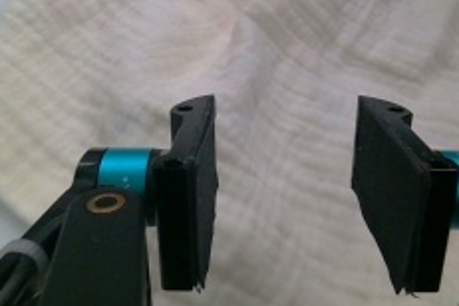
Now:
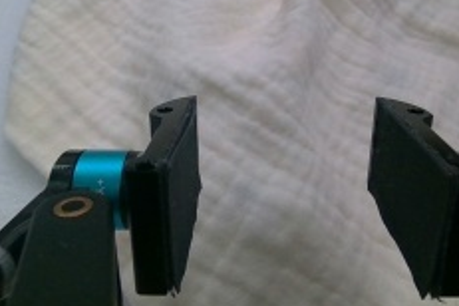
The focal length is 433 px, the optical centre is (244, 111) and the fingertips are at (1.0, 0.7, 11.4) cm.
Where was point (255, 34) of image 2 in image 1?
[207, 66]
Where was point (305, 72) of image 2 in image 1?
[248, 104]
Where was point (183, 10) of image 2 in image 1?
[139, 45]
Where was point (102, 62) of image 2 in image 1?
[62, 94]
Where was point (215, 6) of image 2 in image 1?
[169, 40]
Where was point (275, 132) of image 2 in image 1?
[220, 160]
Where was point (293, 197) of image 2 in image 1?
[234, 220]
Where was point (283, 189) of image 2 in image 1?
[226, 213]
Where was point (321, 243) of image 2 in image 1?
[259, 261]
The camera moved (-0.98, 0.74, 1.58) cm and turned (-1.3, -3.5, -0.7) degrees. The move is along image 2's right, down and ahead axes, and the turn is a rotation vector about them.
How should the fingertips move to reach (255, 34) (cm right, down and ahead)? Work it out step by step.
Same point in image 1: (207, 66)
Lens distortion: small
Corrected for the turn = (207, 66) rotated by (1.3, 3.5, 0.7) degrees = (234, 56)
Parallax in y = 56 − 34 = 22 px
Pixels from centre = 56 − 111 = -55 px
Depth = (focal length × move down − pixels from centre × move ahead) ÷ parallax = (433 × 0.74 − (-55) × 1.58) ÷ 22 = (320.42 − (-86.9)) ÷ 22 = 407.32 ÷ 22 = 18.5 cm
Right of the camera = (x − centre x) × depth ÷ focal length = (255 − 244) × 18.5 ÷ 433 = 0.5 cm
Down from the camera = (y − centre y) × depth ÷ focal length = (34 − 111) × 18.5 ÷ 433 = -3.3 cm
From the fingertips = (right, down, depth) − fingertips = (0.5, -3.3, 18.5) − (1.0, 0.7, 11.4) = (-0.5, -4.0, 7.1) cm
Between the fingers? no
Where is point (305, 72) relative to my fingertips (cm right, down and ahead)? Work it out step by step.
Same point in image 1: (248, 104)
Lens distortion: small
Corrected for the turn = (248, 104) rotated by (1.3, 3.5, 0.7) degrees = (275, 94)
Parallax in x = 275 − 305 = -30 px
Pixels from centre = 275 − 244 = 31 px
Depth = (focal length × move right − pixels from centre × move ahead) ÷ parallax = (433 × (-0.98) − 31 × 1.58) ÷ (-30) = (-424.34 − 48.98) ÷ (-30) = -473.32 ÷ (-30) = 15.8 cm
Right of the camera = (x − centre x) × depth ÷ focal length = (305 − 244) × 15.8 ÷ 433 = 2.2 cm
Down from the camera = (y − centre y) × depth ÷ focal length = (72 − 111) × 15.8 ÷ 433 = -1.4 cm
From the fingertips = (right, down, depth) − fingertips = (2.2, -1.4, 15.8) − (1.0, 0.7, 11.4) = (1.2, -2.1, 4.4) cm
Between the fingers? no
